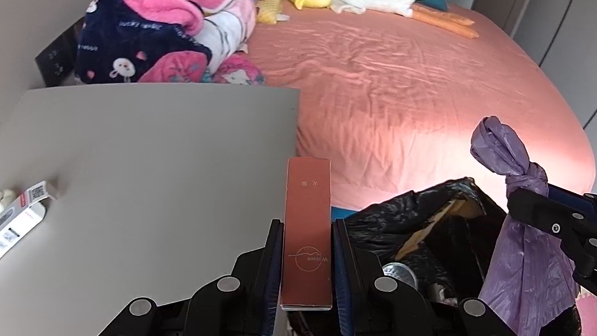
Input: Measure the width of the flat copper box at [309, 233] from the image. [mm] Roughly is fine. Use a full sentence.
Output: To grasp the flat copper box at [309, 233], the gripper must open about 18 mm.
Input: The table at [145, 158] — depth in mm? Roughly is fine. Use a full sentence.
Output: Seen from the camera, the table at [145, 158] lies at a depth of 252 mm.
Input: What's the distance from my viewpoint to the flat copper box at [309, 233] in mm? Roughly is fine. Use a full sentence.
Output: The z-distance from the camera to the flat copper box at [309, 233] is 109 mm.
